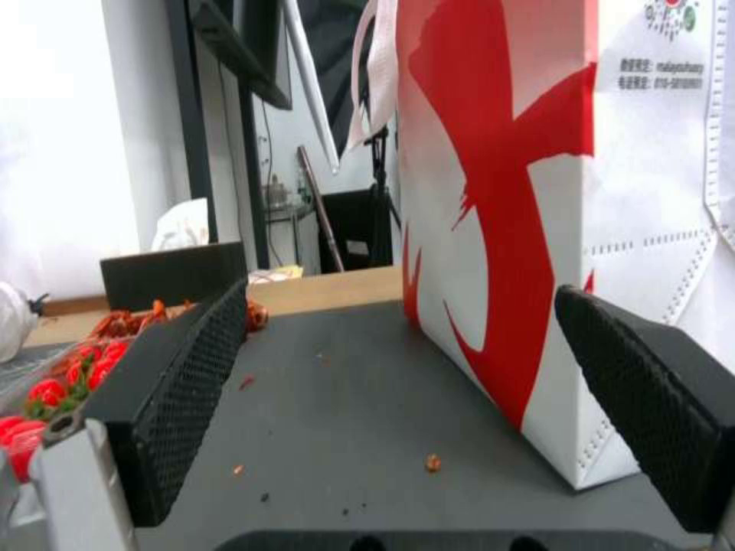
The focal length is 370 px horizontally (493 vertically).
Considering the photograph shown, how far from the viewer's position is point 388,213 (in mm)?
2257

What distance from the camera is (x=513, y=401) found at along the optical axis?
0.790 feet

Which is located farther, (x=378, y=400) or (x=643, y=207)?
(x=378, y=400)

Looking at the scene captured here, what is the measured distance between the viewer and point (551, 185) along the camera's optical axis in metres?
0.19

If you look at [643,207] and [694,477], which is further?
[643,207]

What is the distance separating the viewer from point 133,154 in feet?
2.55

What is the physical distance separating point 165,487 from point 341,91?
4.262 ft

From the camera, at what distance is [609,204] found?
0.595 feet

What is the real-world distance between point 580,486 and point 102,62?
2.846 ft

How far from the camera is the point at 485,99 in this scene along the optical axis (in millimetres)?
230

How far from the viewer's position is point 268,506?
216mm

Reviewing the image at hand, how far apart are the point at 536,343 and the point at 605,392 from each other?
117 millimetres

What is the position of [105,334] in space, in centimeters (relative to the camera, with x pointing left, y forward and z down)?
(33.6, 46.7, 5.7)

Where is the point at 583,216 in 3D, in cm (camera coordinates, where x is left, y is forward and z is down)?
(-10.3, 17.8, -2.1)

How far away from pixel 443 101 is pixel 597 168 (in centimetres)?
12.7

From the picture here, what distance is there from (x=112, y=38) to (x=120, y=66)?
0.131ft

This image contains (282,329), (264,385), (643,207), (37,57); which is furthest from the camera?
(37,57)

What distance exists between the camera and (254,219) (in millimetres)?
1356

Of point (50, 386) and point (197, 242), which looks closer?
point (50, 386)

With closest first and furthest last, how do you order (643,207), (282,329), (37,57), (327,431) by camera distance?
(643,207), (327,431), (282,329), (37,57)

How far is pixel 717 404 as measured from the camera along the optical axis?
0.07 meters

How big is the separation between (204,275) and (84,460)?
66.5 centimetres

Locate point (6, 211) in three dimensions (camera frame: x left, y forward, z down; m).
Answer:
(0.702, 0.711, -0.092)
